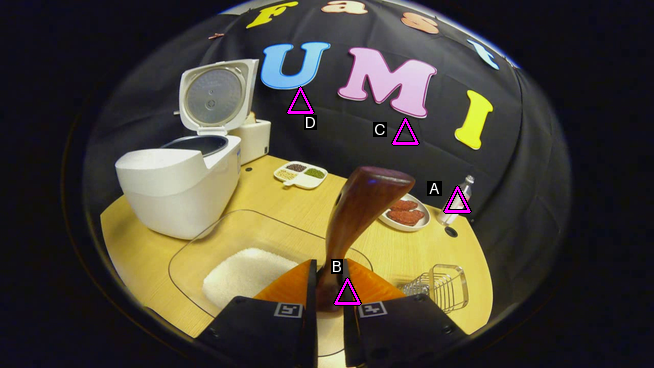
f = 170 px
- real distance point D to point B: 72.1 cm
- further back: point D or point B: point D
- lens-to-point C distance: 55.5 cm
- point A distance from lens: 38.3 cm
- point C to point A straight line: 35.0 cm
